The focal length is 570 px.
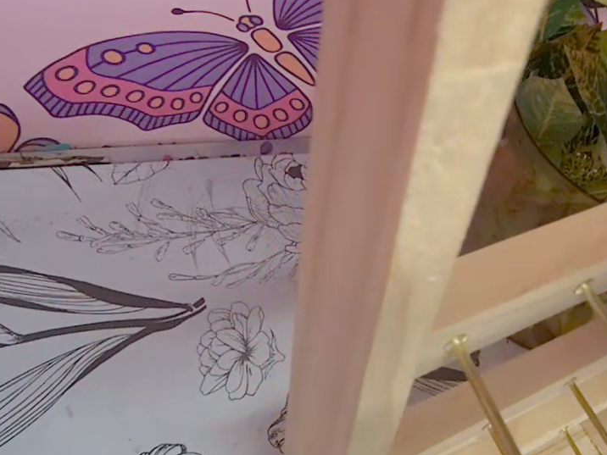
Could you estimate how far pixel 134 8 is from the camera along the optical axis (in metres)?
0.420

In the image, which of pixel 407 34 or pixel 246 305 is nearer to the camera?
pixel 407 34

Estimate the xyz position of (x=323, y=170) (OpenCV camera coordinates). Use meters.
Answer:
(0.004, -0.009, 0.094)

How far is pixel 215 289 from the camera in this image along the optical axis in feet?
1.424

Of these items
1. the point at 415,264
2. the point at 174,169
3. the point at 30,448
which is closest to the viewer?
the point at 415,264

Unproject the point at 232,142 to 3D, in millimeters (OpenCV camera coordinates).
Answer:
(-56, -69, 516)

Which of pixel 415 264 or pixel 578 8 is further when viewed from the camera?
pixel 578 8

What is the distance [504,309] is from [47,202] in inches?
16.39

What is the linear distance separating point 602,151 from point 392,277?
265 millimetres

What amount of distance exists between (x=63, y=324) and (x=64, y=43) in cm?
17.9

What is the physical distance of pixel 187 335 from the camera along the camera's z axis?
0.413 meters

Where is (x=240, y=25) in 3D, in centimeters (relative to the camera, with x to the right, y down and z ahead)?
(-4.2, -14.0, 43.9)

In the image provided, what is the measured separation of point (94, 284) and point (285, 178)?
0.158 metres

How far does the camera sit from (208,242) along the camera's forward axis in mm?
456

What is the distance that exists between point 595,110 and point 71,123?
389 millimetres

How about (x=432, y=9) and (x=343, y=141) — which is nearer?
(x=432, y=9)

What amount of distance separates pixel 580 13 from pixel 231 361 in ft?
0.969

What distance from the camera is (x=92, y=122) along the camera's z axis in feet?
1.604

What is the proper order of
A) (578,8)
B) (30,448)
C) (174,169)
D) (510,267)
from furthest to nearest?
(174,169), (30,448), (578,8), (510,267)

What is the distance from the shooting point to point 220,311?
423 millimetres

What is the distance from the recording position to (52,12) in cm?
41.8

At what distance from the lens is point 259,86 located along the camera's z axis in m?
0.480

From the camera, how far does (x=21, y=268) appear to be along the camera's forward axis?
0.441 m
